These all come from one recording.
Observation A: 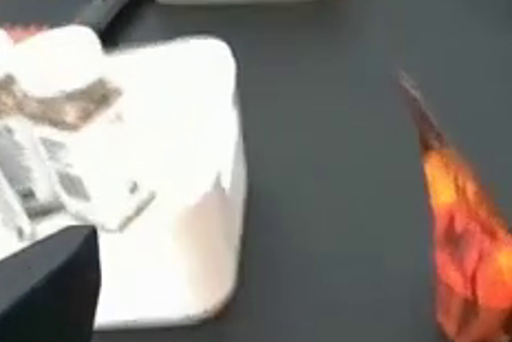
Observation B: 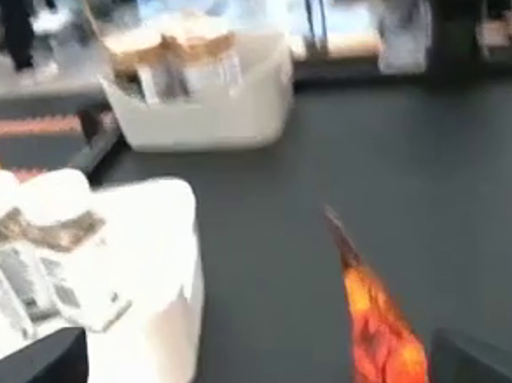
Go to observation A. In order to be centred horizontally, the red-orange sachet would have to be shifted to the left.
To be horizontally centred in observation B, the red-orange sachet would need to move left.
